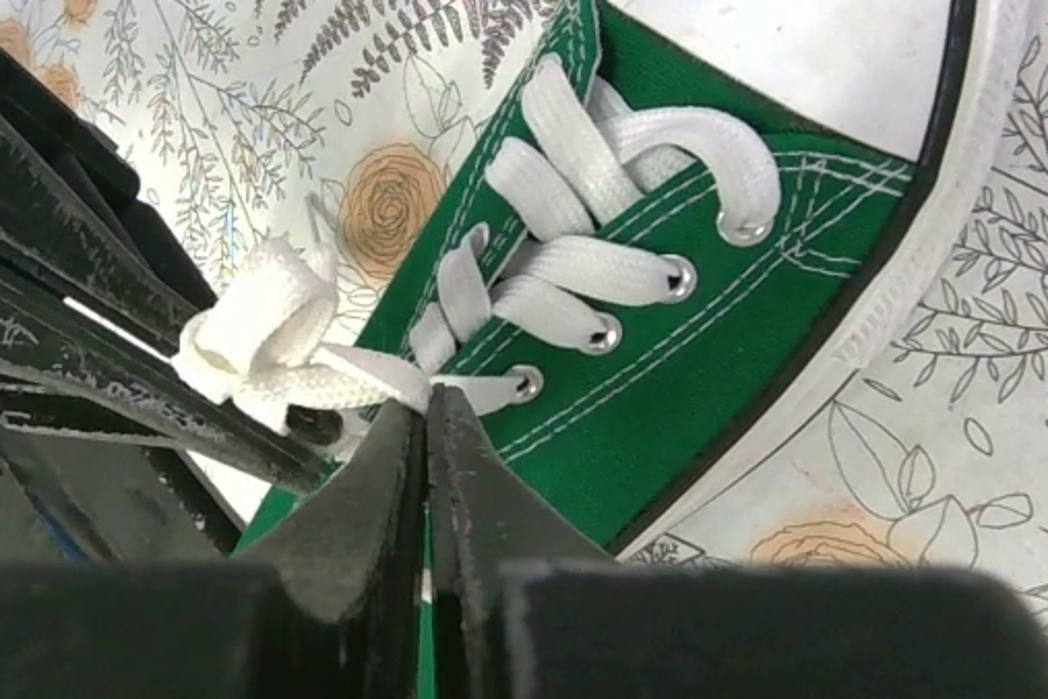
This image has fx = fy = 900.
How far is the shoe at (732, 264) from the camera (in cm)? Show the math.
Physical span ≈ 8.7 cm
Edge pixels: (535, 53), (844, 384)
Span in pixels = √((844 - 535)² + (384 - 53)²) = 453 px
Distance = focal length · physical span / span in pixels = 900 · 8.7 / 453 = 17.3 cm
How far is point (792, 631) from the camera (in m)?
0.032
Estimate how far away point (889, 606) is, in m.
0.033
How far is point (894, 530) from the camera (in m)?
0.181
